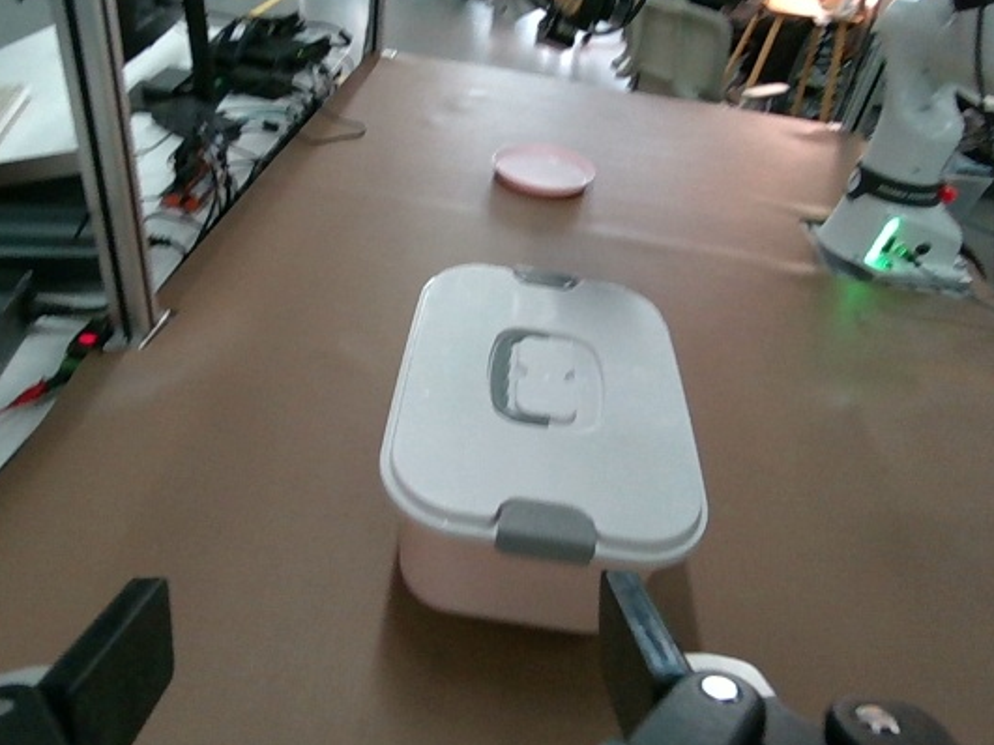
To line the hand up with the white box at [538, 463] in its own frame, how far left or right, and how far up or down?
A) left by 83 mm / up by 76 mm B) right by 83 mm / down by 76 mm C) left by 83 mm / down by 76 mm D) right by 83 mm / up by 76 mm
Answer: B
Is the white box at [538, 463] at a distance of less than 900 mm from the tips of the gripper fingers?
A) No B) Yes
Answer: B
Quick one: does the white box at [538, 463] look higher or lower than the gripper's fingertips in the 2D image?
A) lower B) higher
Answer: B
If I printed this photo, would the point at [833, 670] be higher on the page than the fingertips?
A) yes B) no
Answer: B
